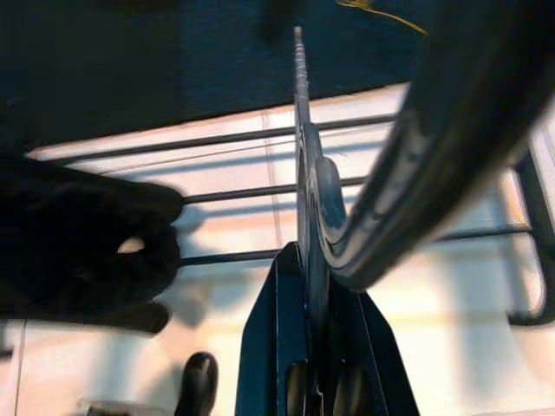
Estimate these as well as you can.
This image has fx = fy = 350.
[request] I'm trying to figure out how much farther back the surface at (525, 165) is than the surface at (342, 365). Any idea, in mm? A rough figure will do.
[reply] 474mm
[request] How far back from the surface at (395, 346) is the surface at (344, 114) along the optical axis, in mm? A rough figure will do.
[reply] 660mm
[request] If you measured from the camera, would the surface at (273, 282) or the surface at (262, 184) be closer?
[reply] the surface at (273, 282)
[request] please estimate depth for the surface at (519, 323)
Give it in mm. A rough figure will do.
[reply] 597mm
